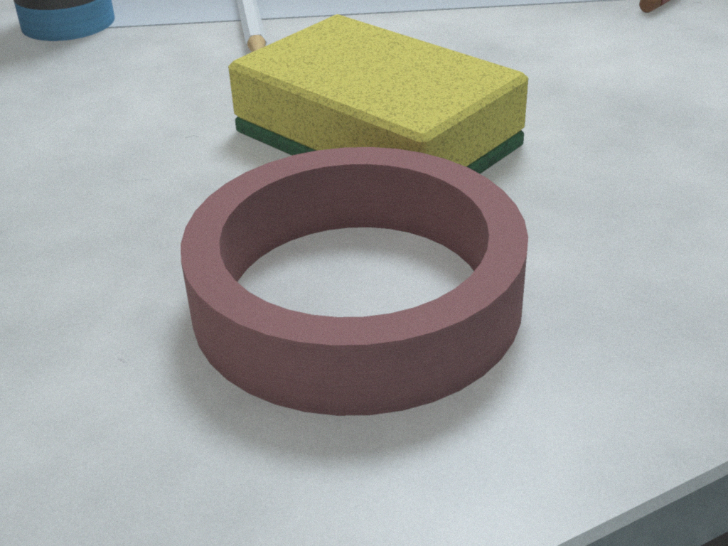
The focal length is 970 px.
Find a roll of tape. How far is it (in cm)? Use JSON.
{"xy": [355, 347], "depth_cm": 23.5}
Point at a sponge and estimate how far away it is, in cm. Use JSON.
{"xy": [377, 95], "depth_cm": 33.1}
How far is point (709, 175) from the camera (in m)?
0.34
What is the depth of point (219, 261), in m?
0.26
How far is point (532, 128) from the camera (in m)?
0.37
